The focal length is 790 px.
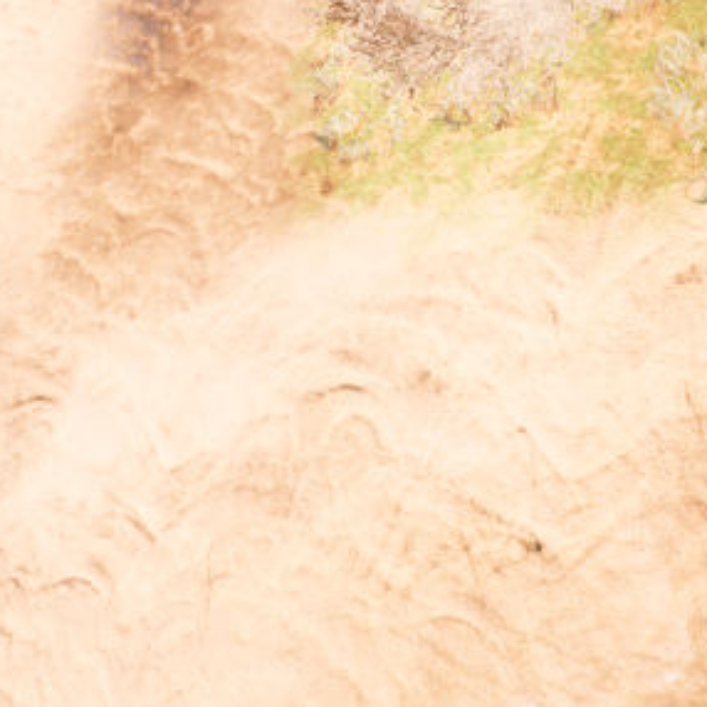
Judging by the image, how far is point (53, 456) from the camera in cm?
309

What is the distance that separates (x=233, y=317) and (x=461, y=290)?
871 millimetres

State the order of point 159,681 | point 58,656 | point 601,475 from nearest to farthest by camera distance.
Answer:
point 601,475 → point 159,681 → point 58,656

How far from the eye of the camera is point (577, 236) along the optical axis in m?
2.46

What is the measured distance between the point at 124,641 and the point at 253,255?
1.43m

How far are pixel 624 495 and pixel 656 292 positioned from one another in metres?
0.61

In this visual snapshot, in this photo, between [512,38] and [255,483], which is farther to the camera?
[255,483]

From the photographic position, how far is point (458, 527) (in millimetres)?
2250

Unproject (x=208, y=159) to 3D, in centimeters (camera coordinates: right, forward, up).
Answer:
(-60, 331, 80)

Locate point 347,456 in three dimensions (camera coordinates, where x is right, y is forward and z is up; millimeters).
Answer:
(-19, 2501, -328)

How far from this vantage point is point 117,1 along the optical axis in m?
4.14

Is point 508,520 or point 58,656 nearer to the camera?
point 508,520

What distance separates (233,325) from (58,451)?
87 centimetres

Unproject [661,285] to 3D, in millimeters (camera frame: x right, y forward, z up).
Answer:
(894, 2284, 194)

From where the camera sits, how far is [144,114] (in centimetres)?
362

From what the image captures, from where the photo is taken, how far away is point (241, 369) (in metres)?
2.82

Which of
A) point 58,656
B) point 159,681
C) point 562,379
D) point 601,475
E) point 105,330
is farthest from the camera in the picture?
point 105,330

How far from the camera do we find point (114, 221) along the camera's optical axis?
341 centimetres

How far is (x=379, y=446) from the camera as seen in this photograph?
2.45 m

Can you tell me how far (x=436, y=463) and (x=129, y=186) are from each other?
6.42 ft

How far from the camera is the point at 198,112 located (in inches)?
136

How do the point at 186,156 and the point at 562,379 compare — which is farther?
the point at 186,156

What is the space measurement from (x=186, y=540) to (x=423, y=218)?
1354mm
